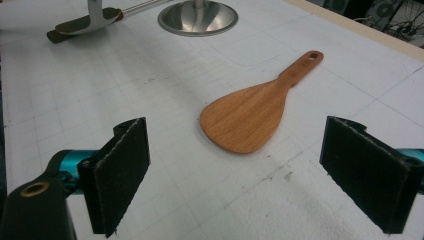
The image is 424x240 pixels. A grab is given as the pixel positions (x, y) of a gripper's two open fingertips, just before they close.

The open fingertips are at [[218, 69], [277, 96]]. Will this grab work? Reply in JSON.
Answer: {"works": false, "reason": "finger_hits_object"}

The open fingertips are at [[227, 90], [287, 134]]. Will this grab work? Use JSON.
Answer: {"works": true}

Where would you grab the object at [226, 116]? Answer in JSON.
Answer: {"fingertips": [[256, 80], [296, 102]]}

